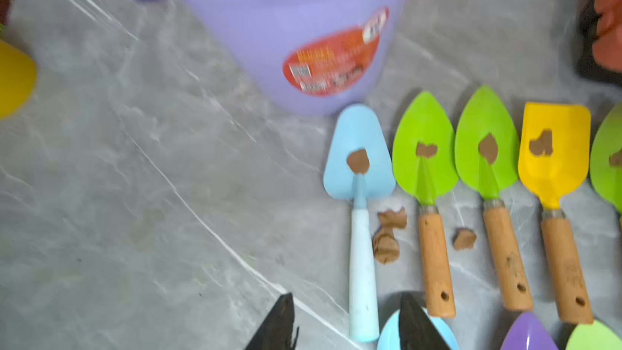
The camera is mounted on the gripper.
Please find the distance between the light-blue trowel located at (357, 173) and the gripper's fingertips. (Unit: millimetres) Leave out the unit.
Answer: 175
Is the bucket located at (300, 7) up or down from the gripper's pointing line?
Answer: up
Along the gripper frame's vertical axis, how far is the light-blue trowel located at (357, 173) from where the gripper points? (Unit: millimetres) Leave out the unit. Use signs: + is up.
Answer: -37
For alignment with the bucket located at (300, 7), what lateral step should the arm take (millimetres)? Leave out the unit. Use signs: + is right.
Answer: -22
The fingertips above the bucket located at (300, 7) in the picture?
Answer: No
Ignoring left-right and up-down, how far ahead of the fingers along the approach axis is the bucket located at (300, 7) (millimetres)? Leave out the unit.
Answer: 83
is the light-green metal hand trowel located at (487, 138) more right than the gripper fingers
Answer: Yes
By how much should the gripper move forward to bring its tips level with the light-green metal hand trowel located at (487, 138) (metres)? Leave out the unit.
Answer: 0.187
